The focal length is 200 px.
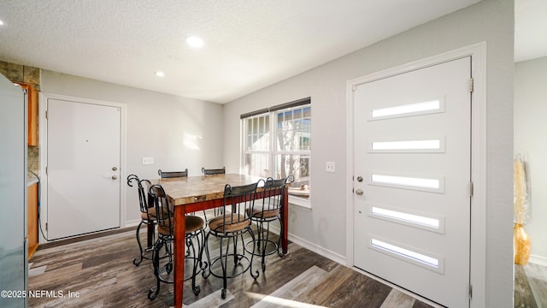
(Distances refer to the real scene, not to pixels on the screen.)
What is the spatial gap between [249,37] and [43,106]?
3.21m

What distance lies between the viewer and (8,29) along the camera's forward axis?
191 cm

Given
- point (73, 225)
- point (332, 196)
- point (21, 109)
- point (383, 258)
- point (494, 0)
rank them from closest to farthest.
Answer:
point (21, 109)
point (494, 0)
point (383, 258)
point (332, 196)
point (73, 225)

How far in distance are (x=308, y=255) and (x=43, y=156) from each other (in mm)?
3981

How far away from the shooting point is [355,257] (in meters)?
2.28

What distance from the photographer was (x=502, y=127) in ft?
4.73

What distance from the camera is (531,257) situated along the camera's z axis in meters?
2.35

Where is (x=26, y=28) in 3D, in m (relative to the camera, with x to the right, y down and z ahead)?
(-2.35, -1.19, 1.89)

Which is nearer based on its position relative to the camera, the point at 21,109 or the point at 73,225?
the point at 21,109

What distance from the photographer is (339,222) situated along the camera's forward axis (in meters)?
2.44

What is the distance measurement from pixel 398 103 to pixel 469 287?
162 cm

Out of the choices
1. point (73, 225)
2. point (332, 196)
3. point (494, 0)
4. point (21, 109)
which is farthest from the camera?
point (73, 225)

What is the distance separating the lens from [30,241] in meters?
2.65

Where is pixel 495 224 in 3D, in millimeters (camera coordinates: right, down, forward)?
(1646, 523, 1479)

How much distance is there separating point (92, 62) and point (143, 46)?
1014 mm

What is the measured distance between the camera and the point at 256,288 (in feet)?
6.34

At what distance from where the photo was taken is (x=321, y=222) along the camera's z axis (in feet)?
8.64

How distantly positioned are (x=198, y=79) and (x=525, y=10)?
3617mm

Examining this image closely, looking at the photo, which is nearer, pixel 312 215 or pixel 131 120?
pixel 312 215

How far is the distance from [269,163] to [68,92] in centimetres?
328

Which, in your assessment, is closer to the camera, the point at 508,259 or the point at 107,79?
the point at 508,259

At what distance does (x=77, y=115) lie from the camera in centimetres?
310

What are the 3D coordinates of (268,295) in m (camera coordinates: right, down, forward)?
(-0.04, 1.31, 1.84)
